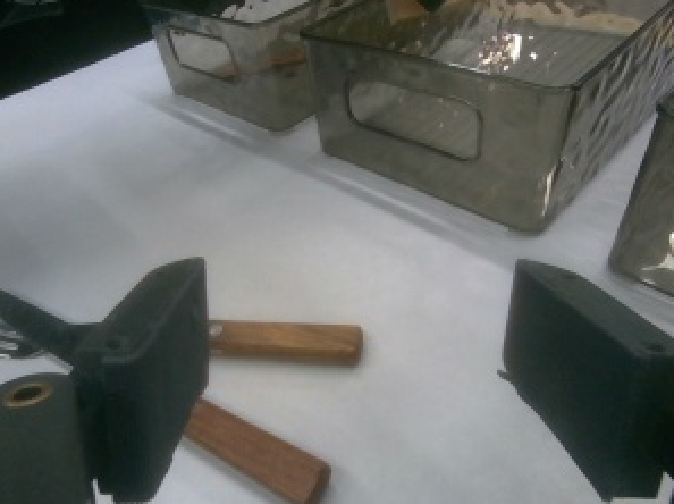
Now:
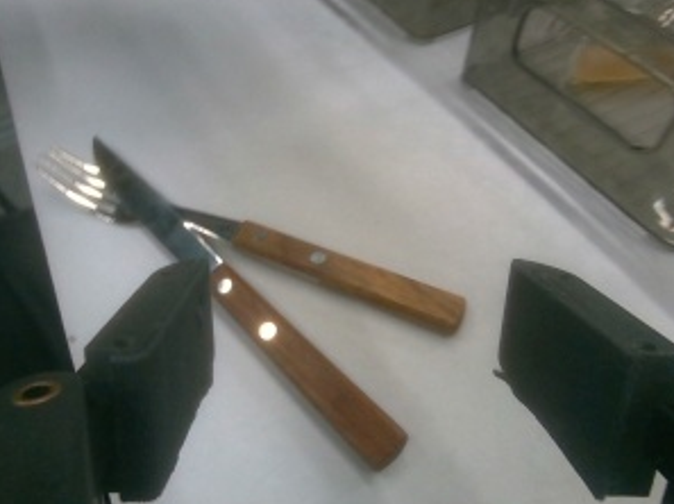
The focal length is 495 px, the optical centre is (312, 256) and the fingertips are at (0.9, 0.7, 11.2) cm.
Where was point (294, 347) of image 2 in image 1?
[204, 415]
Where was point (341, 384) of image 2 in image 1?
[257, 437]
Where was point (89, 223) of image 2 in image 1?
out of view
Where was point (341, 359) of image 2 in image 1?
[257, 417]
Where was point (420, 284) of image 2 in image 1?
[315, 326]
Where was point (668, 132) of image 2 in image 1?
[480, 139]
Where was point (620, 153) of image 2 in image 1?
[459, 169]
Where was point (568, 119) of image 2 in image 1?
[411, 155]
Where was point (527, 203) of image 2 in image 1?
[399, 233]
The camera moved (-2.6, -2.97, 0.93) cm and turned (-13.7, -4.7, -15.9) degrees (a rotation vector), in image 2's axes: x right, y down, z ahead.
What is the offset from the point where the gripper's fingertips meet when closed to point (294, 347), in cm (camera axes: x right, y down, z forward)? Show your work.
Match in image 1: (204, 415)
Lens distortion: small
Without the rotation = (204, 415) rotated by (13.7, 4.7, 15.9) degrees = (228, 264)
Shift in y = 264 - 347 = -83 px
Pixels from centre = 264 - 256 = 8 px
Depth = (focal length × move down - pixels from centre × move ahead) / shift = (495 × (-2.97) - 8 × 0.93) / (-83) = (-1470.15 - 7.44) / (-83) = -1477.59 / (-83) = 17.8 cm
Right of the camera = (x - centre x) × depth / focal length = (294 - 312) × 17.8 / 495 = -0.6 cm
Down from the camera = (y - centre y) × depth / focal length = (347 - 256) × 17.8 / 495 = 3.3 cm
From the fingertips = (right, down, depth) - fingertips = (-0.6, 3.3, 17.8) - (0.9, 0.7, 11.2) = (-1.5, 2.6, 6.6) cm
Between the fingers? no
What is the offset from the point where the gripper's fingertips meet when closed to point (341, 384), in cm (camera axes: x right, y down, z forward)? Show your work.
Match in image 1: (257, 437)
Lens distortion: small
Without the rotation = (257, 437) rotated by (13.7, 4.7, 15.9) degrees = (270, 297)
Shift in y = 297 - 384 = -87 px
Pixels from centre = 297 - 256 = 41 px
Depth = (focal length × move down - pixels from centre × move ahead) / shift = (495 × (-2.97) - 41 × 0.93) / (-87) = (-1470.15 - 38.13) / (-87) = -1508.28 / (-87) = 17.3 cm
Right of the camera = (x - centre x) × depth / focal length = (341 - 312) × 17.3 / 495 = 1.0 cm
Down from the camera = (y - centre y) × depth / focal length = (384 - 256) × 17.3 / 495 = 4.5 cm
From the fingertips = (right, down, depth) - fingertips = (1.0, 4.5, 17.3) - (0.9, 0.7, 11.2) = (0.1, 3.8, 6.1) cm
Between the fingers? no
